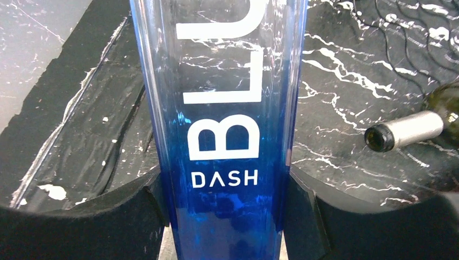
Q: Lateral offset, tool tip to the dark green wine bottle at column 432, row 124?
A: Right by 0.205 metres
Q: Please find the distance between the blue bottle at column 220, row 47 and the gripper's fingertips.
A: 0.084 metres
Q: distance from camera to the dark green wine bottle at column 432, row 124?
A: 0.231 metres
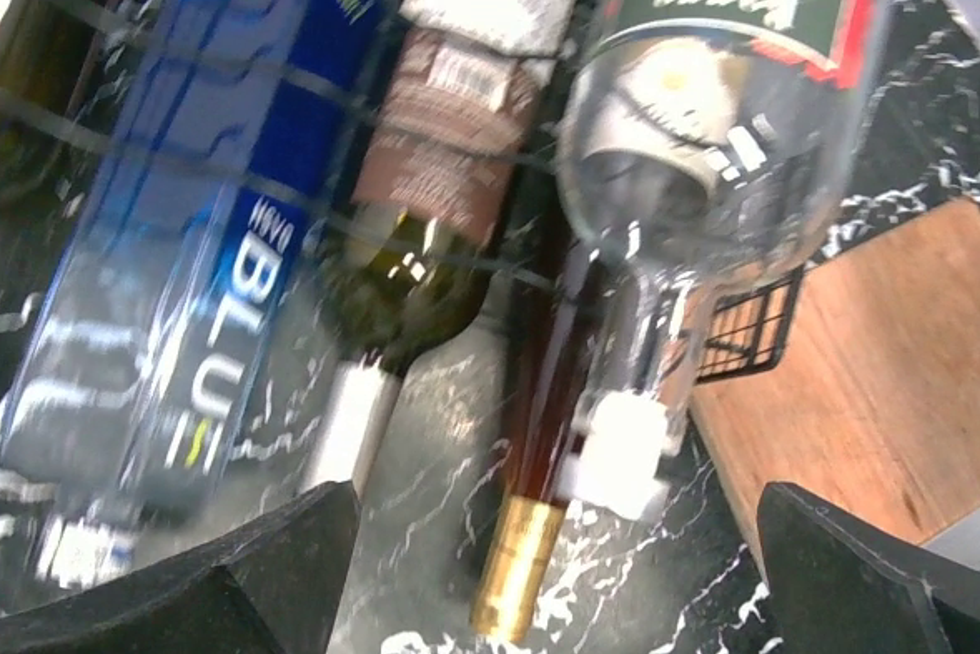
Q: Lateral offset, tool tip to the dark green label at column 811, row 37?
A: Right by 0.070 metres
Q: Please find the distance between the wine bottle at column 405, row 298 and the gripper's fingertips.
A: 0.174 metres
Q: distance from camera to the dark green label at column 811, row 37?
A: 0.194 metres
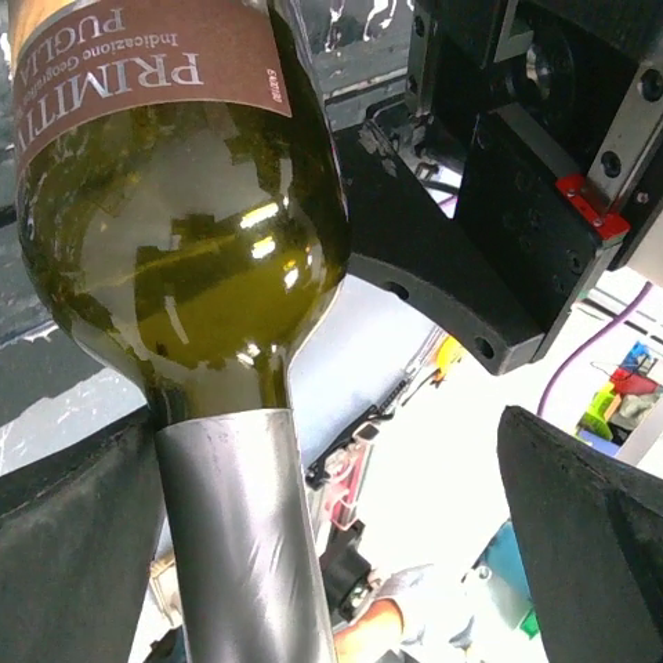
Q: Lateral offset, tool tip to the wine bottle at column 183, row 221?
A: Left by 0.027 metres
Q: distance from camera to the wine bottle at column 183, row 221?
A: 0.108 metres
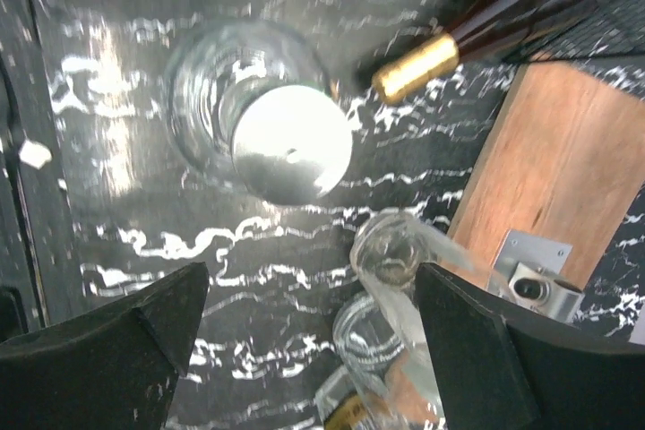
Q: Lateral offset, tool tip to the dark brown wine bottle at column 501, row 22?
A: Right by 0.147 metres
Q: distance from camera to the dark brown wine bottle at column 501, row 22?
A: 0.296 metres
